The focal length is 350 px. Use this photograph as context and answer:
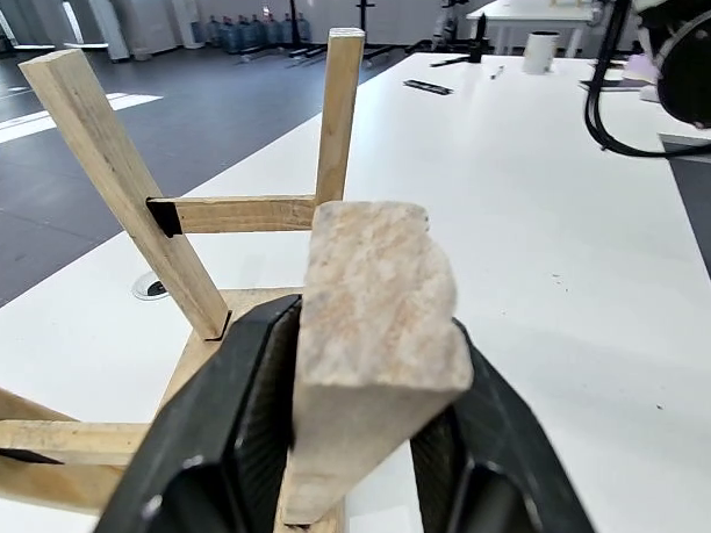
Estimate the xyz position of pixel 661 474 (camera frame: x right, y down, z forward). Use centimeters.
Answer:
(21.1, 14.4, 23.1)

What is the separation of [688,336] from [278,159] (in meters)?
0.625

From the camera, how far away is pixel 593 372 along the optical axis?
29.4 centimetres

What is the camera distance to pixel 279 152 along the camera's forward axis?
68.9 cm

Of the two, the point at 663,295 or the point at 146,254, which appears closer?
the point at 146,254

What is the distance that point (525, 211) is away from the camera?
0.499 m

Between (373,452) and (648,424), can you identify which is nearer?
(373,452)

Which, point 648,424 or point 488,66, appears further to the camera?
point 488,66

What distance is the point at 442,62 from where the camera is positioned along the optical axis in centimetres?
123.1

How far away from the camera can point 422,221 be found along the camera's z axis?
77mm

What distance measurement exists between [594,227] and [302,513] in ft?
1.632

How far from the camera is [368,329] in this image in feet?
0.195

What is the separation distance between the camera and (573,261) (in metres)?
0.410

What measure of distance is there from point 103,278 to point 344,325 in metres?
0.464

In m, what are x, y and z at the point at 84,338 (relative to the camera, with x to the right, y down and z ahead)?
(-0.268, 0.072, 0.348)

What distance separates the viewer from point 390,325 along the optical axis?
0.196ft

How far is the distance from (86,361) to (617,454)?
1.469 feet
